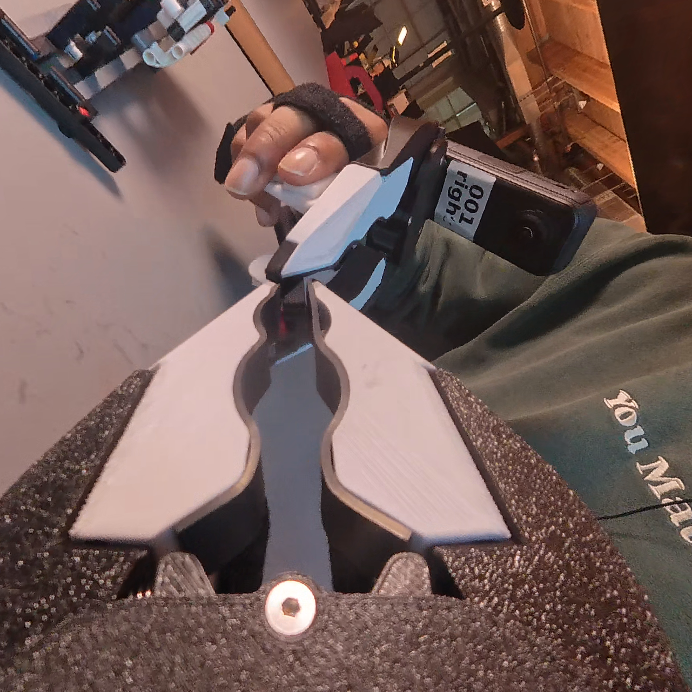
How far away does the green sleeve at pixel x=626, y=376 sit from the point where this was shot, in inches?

12.6

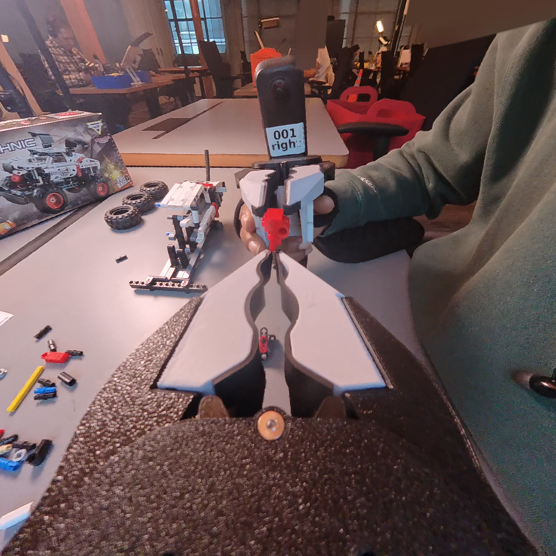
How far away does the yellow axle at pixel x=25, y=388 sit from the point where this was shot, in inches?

8.3

